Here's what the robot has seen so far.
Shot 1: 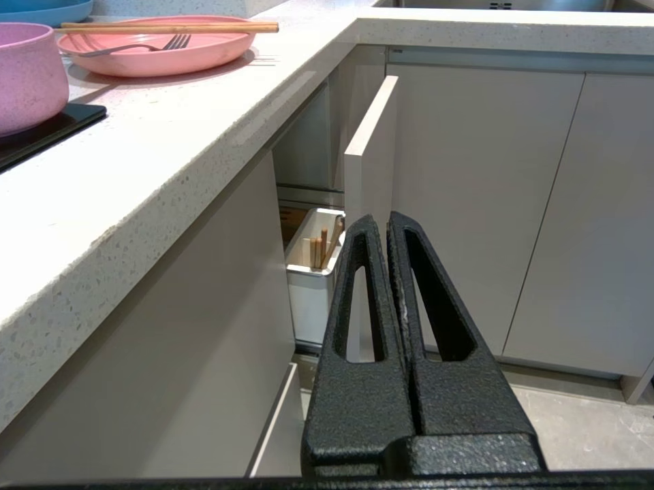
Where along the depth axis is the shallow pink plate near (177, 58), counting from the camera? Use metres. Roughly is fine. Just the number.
0.42

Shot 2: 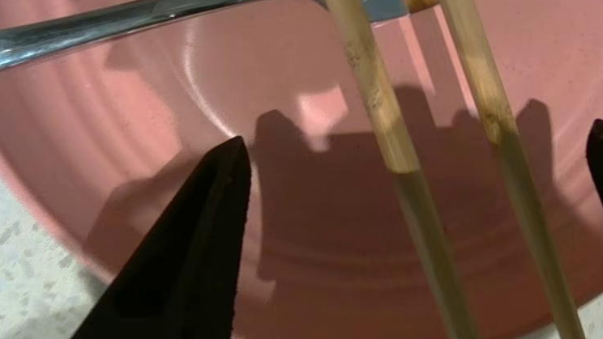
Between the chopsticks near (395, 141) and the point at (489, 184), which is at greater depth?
point at (489, 184)

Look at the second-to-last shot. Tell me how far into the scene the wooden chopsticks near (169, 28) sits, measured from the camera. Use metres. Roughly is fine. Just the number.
0.49

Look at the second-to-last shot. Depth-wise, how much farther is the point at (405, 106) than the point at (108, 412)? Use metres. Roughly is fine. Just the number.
0.49

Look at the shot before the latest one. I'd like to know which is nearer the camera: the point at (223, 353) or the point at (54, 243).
point at (54, 243)

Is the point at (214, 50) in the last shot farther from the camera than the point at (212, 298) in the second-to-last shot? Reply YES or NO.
NO

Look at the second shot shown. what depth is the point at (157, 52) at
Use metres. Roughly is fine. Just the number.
0.16

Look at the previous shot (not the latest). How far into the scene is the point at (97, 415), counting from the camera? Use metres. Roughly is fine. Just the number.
0.26

